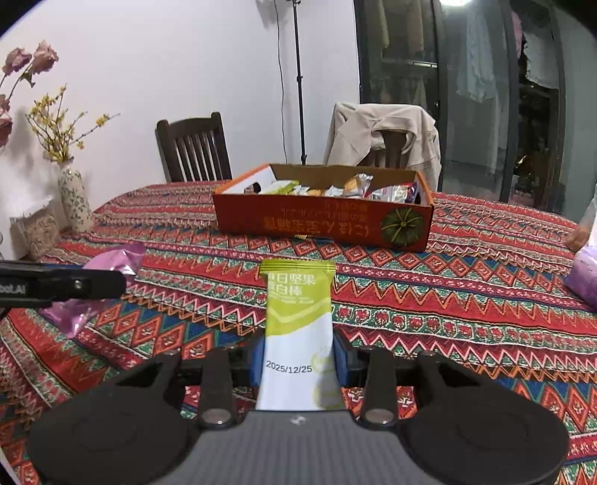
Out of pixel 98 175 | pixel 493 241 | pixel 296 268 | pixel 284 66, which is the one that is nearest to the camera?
pixel 296 268

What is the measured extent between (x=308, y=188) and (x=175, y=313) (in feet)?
1.333

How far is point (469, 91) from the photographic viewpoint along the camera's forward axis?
140.3cm

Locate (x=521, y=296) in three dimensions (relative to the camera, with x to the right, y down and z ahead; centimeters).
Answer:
(27.0, 3.3, 25.7)

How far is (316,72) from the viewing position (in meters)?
1.497

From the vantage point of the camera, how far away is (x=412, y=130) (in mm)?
1039

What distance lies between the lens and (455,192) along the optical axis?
70.85 inches

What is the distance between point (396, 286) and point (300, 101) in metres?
1.720

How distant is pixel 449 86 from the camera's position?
1.426 metres

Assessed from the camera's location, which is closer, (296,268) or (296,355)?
(296,355)

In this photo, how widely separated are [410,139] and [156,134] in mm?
1054

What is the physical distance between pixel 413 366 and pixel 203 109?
129.6 centimetres

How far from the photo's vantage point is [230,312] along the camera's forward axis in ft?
0.906

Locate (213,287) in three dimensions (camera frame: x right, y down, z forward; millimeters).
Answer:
(-101, 21, 315)

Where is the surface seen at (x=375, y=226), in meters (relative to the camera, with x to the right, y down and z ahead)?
(0.102, -0.057, 0.359)

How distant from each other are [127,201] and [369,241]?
71.5cm

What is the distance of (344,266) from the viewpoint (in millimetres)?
339

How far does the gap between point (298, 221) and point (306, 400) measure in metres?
0.315

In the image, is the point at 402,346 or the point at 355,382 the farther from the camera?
the point at 402,346

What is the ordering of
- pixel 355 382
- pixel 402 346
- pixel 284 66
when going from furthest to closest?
pixel 284 66, pixel 402 346, pixel 355 382

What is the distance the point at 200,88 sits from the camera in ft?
3.209

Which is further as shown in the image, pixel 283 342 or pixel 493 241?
pixel 493 241

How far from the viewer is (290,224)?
39.7 centimetres
